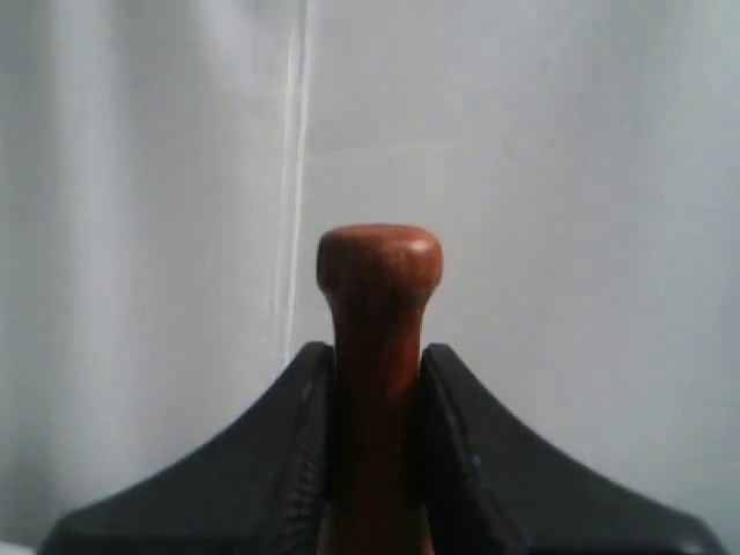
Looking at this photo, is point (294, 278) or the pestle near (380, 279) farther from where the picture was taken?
point (294, 278)
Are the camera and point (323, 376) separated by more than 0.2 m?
no
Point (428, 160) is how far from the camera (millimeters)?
559 mm
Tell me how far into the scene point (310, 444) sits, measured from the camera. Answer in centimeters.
7.7 cm
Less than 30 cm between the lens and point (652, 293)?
no
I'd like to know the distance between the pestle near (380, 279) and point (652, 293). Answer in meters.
0.493 m
